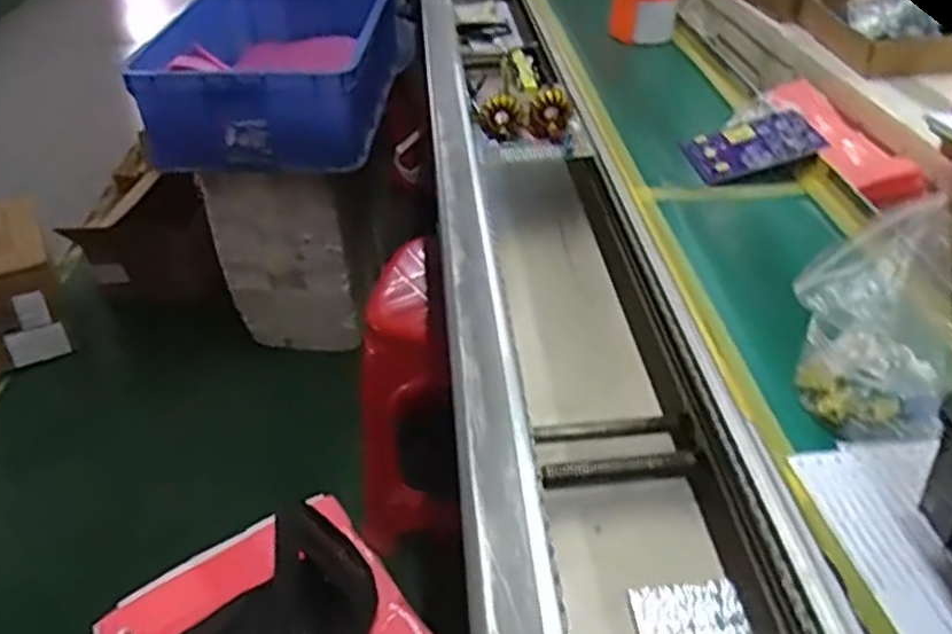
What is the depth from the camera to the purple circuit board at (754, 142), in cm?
82.5
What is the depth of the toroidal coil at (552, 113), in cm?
91.2
